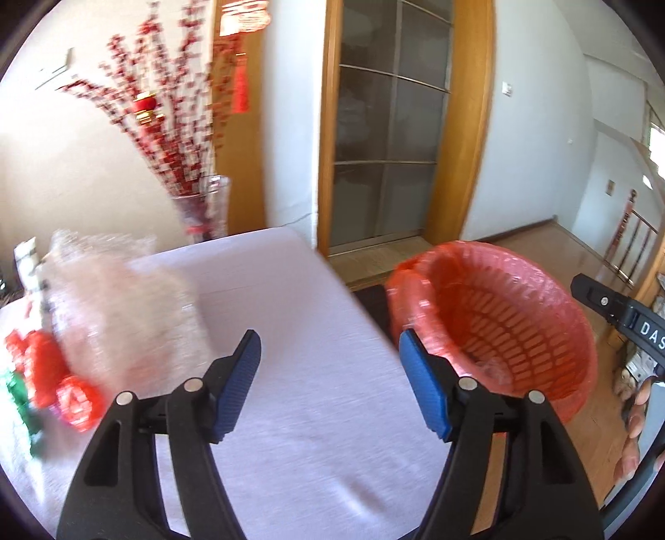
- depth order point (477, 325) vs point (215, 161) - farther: Point (215, 161)
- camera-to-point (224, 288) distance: 26.7 cm
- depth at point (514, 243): 188.7 cm
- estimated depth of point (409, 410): 16.5 cm
